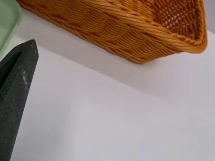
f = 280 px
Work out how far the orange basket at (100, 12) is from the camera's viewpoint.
29.6 cm
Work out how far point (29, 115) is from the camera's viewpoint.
27.2 cm
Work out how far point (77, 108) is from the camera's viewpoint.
30.1 cm
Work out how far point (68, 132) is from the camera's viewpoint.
28.1 cm
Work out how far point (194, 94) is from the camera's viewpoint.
40.1 cm
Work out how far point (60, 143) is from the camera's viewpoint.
27.1 cm
